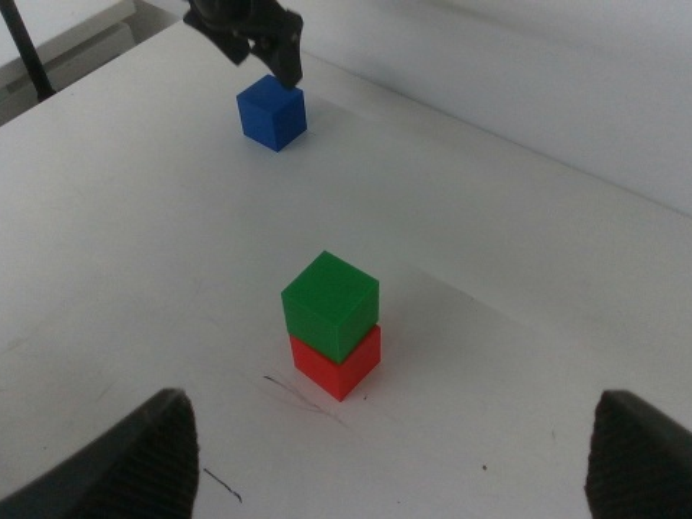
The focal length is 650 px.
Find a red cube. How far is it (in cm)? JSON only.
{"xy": [338, 376], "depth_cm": 48.6}
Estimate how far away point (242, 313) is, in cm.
56.4
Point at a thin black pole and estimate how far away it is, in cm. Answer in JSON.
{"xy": [20, 38], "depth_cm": 75.9}
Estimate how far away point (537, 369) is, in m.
0.528
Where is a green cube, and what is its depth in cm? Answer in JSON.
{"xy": [330, 294], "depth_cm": 44.8}
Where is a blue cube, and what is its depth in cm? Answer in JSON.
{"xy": [273, 117], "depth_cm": 66.1}
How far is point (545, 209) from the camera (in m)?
0.645
